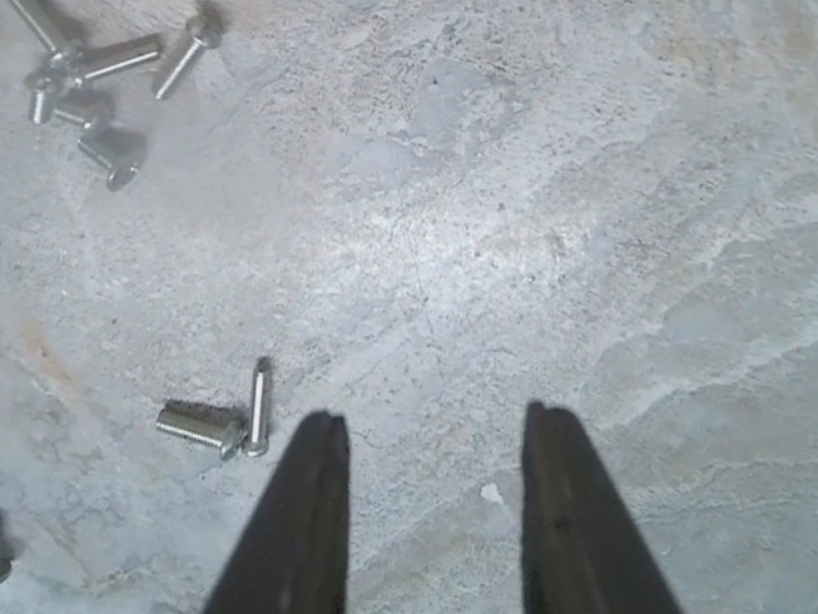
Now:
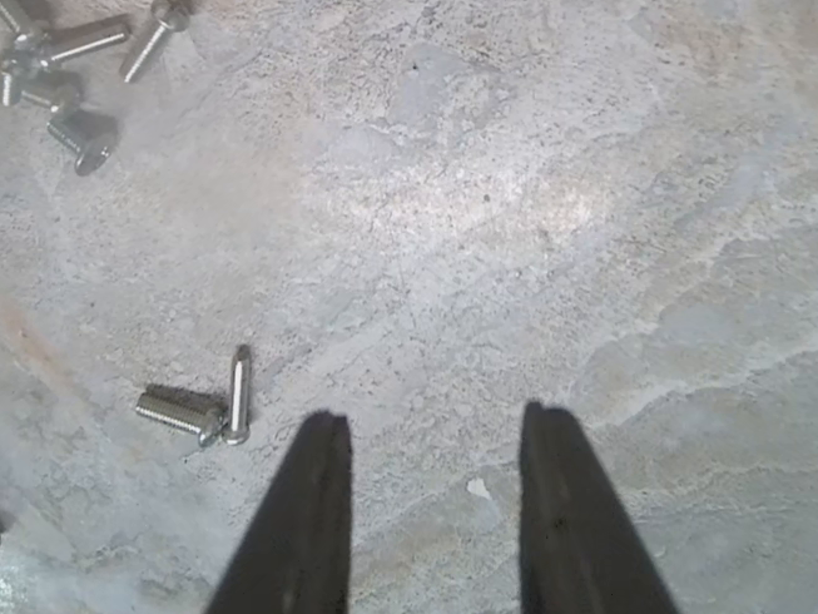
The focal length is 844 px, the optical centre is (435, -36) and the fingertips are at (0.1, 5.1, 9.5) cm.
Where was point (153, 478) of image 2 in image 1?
[169, 496]
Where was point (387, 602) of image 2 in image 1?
[401, 613]
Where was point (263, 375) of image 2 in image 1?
[283, 387]
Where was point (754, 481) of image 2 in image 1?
[754, 475]
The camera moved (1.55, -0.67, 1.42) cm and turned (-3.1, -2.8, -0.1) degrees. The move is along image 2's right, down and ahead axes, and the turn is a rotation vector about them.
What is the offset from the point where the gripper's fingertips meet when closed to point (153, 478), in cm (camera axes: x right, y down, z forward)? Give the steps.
Same point in image 1: (169, 496)
Lens distortion: small
Corrected for the turn = (169, 496) rotated by (3.1, 2.8, 0.1) degrees = (220, 427)
Shift in x = 220 - 153 = 67 px
Pixels from centre = 220 - 435 = -215 px
Depth = (focal length * move right - pixels from centre * move ahead) / shift = (844 * 1.55 - (-215) * 1.42) / 67 = (1308.2 - (-305.3)) / 67 = 1613.5 / 67 = 24.1 cm
Right of the camera ~ -8.1 cm
Down from the camera ~ 13.6 cm
Offset = (right, down, depth) - fingertips = (-8.1, 13.6, 24.1) - (0.1, 5.1, 9.5) = (-8.2, 8.5, 14.6) cm
Between the fingers? no
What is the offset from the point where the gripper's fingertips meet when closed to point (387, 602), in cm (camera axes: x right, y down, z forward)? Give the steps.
Same point in image 1: (401, 613)
Lens distortion: small
Corrected for the turn = (401, 613) rotated by (3.1, 2.8, 0.1) degrees = (442, 543)
Shift in y = 543 - 602 = -59 px
Pixels from centre = 543 - (-36) = 579 px
Depth = (focal length * move down - pixels from centre * move ahead) / shift = (844 * (-0.67) - 579 * 1.42) / (-59) = (-565.48 - 822.18) / (-59) = -1387.66 / (-59) = 23.5 cm
Right of the camera ~ -1.3 cm
Down from the camera ~ 16.5 cm
Offset = (right, down, depth) - fingertips = (-1.3, 16.5, 23.5) - (0.1, 5.1, 9.5) = (-1.4, 11.4, 14.0) cm
Between the fingers? no
